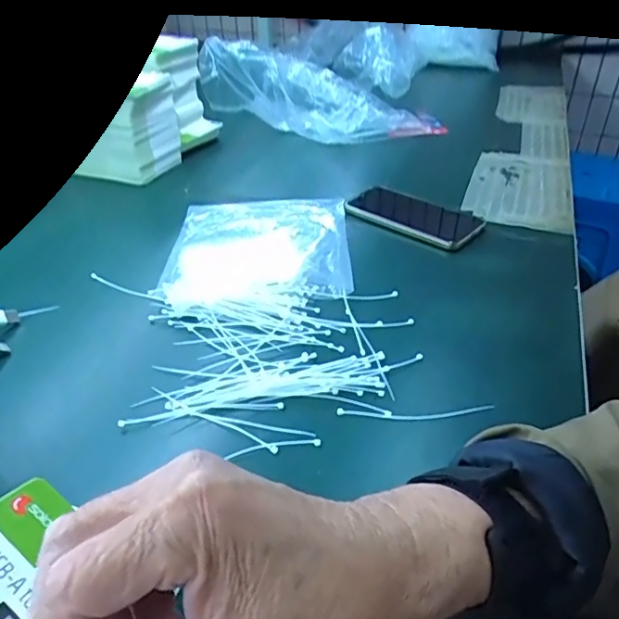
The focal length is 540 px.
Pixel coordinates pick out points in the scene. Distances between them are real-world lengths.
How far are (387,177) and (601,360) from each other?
62.5 cm

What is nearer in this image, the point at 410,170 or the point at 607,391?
the point at 410,170

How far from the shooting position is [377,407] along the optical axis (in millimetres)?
414

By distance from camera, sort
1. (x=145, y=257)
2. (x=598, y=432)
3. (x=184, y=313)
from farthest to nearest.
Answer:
(x=145, y=257) → (x=184, y=313) → (x=598, y=432)

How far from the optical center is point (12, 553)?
21.3 cm

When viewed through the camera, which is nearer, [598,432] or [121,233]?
[598,432]

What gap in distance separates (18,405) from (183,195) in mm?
377

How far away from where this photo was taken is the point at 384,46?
1051 mm

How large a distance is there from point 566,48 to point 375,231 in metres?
0.94

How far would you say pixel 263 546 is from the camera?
0.573ft

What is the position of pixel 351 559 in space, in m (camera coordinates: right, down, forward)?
(0.015, 0.086, 0.187)

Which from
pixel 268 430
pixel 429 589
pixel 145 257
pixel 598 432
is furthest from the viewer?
pixel 145 257

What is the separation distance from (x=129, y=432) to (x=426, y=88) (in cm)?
87.3

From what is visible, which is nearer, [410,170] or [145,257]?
[145,257]

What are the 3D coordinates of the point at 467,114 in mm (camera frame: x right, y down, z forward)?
(277, -342, 951)

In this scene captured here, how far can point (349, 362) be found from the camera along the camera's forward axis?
450mm

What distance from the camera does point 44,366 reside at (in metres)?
0.47

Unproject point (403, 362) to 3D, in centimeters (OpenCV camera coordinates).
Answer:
(7.8, 4.4, 45.1)

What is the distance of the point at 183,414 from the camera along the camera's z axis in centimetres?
41.2

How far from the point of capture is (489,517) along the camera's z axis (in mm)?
226

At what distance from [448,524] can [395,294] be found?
329 millimetres

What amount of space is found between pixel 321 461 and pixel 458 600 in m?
0.18

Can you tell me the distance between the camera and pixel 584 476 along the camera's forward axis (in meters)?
0.25
